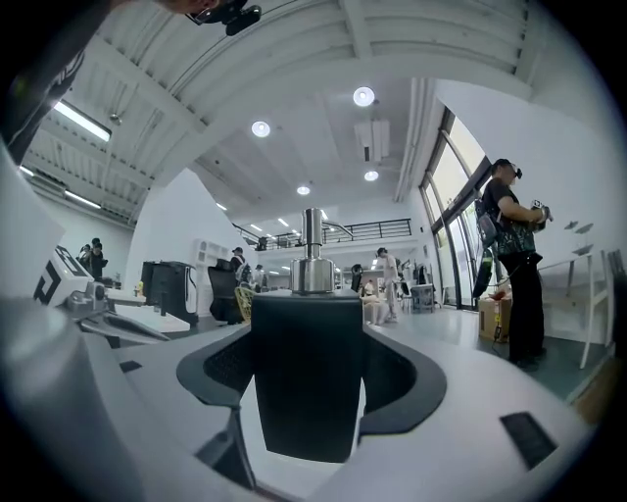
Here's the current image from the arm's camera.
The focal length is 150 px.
> What's the depth of point x=288, y=125 in this frame (feet)?
Estimated at 11.8 feet.
> What's the depth of point x=233, y=270 in this frame (feet)?
Estimated at 6.8 feet.
> What's the depth of point x=417, y=331 in this frame (feet)?
Estimated at 6.1 feet.
> What's the depth of point x=208, y=203 in this frame (feet)?
Estimated at 11.8 feet.
